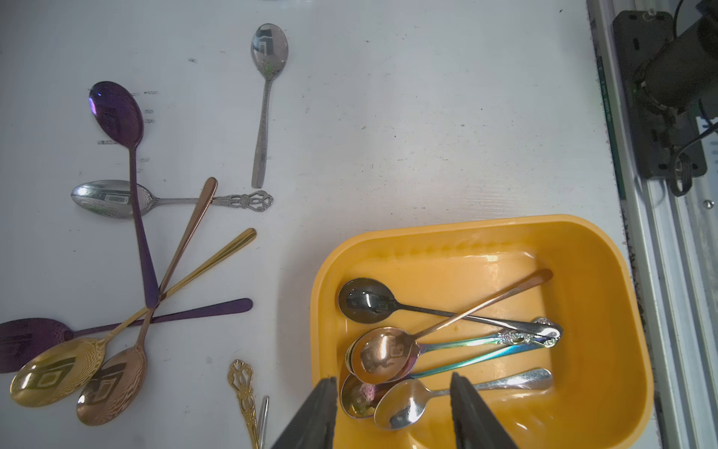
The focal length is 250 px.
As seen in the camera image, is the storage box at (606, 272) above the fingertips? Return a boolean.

True.

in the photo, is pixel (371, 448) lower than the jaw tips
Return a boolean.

True.

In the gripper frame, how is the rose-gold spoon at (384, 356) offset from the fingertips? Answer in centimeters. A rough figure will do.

Right: 1 cm, then down: 9 cm, then forward: 8 cm.

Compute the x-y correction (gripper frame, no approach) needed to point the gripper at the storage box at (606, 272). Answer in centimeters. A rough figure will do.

Right: 19 cm, then down: 3 cm.

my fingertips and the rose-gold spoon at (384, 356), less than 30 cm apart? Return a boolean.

True

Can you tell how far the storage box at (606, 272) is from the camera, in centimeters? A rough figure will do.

21 cm.

